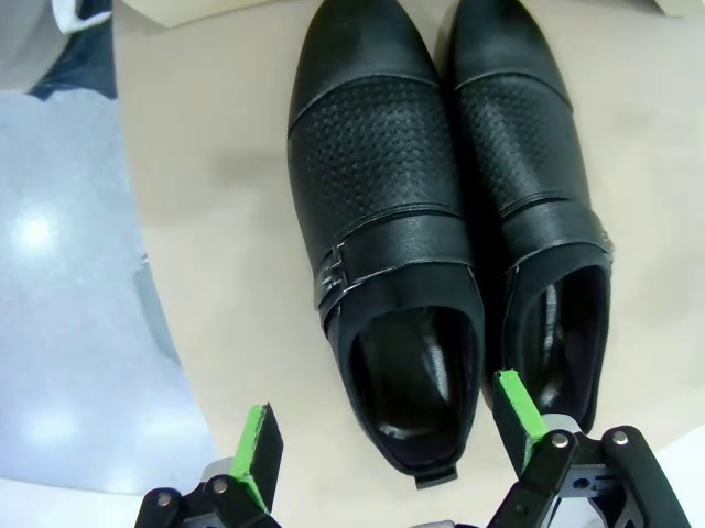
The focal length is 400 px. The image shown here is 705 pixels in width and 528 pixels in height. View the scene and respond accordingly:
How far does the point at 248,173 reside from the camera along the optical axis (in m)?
0.241

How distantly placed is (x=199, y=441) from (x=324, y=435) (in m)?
1.323

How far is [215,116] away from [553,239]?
0.678ft

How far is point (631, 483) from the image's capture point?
0.232ft

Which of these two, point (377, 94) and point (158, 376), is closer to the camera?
point (377, 94)

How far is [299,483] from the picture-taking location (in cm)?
31.7

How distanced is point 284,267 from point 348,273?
3.82 inches

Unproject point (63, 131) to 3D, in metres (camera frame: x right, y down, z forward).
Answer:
(-0.964, -0.461, 1.014)

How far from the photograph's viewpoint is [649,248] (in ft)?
0.891

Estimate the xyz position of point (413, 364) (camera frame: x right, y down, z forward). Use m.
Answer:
(0.029, 0.046, 0.192)

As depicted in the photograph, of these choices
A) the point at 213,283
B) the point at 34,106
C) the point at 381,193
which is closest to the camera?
the point at 381,193

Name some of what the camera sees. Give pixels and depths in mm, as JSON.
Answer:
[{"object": "shoes", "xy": [375, 164], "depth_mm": 181}]

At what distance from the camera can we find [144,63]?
0.701ft

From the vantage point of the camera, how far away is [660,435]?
0.337 meters

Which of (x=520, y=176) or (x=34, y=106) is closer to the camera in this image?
(x=520, y=176)

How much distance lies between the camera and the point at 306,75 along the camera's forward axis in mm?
195

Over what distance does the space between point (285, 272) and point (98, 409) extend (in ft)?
5.085

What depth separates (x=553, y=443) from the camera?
9.0 cm
